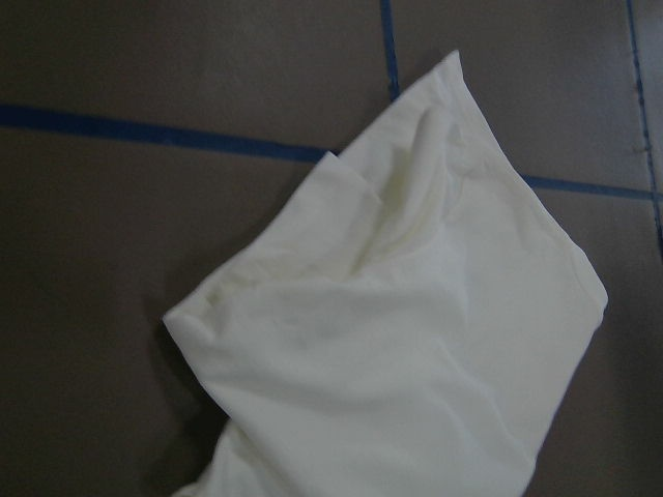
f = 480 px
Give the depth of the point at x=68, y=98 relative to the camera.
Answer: About 8.6 inches from the camera.
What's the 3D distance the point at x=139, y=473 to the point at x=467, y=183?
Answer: ~11.2 inches
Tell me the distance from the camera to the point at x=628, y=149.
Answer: 20.6 inches or so.
